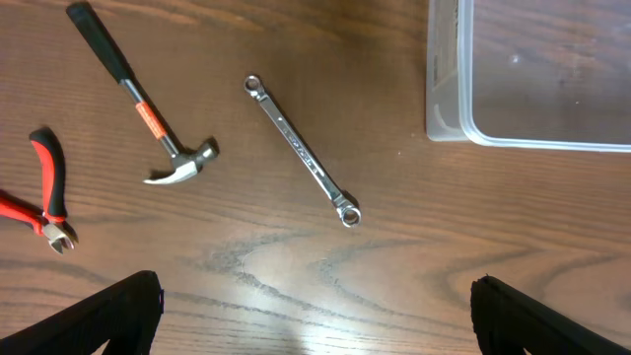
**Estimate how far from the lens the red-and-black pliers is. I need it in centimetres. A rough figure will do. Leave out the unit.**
28

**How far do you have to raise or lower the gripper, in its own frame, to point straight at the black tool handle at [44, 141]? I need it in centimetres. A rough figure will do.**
2 down

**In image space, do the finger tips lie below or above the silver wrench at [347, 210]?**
below

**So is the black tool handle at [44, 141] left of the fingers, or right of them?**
left

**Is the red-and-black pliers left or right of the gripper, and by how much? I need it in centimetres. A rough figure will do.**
24 to the left

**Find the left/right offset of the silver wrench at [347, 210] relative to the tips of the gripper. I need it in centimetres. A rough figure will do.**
3 to the right

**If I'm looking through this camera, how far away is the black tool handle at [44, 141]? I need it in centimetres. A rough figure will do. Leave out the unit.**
28

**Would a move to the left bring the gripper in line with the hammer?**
yes

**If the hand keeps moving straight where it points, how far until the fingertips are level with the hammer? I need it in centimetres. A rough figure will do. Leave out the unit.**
19

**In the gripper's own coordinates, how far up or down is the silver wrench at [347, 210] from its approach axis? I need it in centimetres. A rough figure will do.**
9 down

